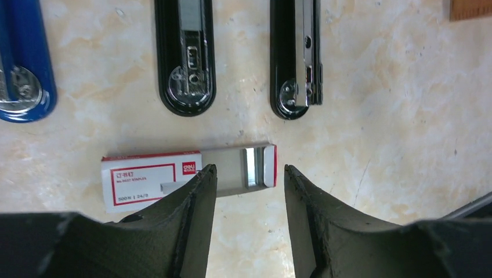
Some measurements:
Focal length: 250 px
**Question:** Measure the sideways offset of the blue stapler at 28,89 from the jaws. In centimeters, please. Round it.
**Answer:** About 13 centimeters to the left, I think.

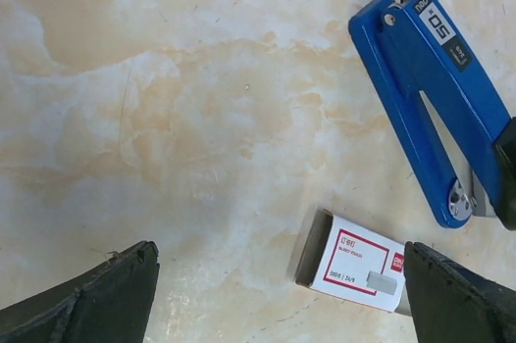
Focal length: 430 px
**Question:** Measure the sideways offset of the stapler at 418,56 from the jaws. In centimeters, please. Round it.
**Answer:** About 7 centimeters to the right, I think.

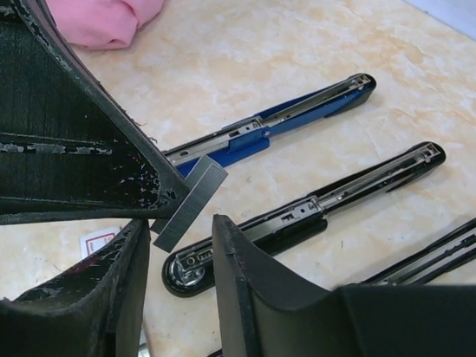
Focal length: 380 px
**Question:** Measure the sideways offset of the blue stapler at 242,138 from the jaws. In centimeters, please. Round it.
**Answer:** About 5 centimeters to the right, I think.

